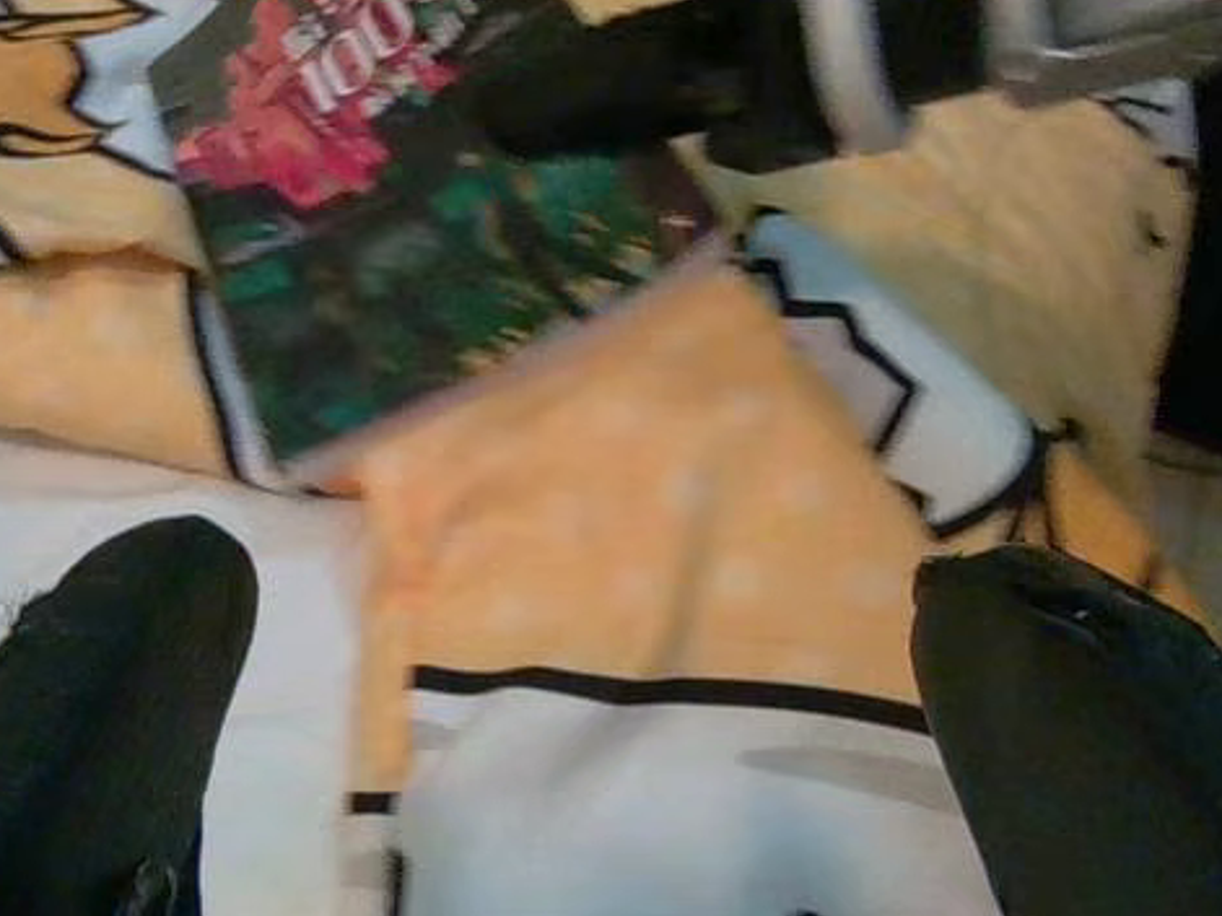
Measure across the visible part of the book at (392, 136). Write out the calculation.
Physical size: about 12.6 cm
Opposite edges: (206, 248), (577, 25)
Size in pixels = sqrt((577 - 206)^2 + (248 - 25)^2) = 433 px
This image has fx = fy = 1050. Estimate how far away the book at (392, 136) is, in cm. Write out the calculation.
Depth = focal length * physical size / size in pixels = 1050 * 12.6 / 433 = 30.6 cm
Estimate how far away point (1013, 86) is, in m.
0.218
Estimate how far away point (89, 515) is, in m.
0.295
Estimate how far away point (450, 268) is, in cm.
28.3
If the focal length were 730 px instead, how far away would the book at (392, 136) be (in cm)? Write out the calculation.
Depth = focal length * physical size / size in pixels = 730 * 12.6 / 433 = 21.2 cm
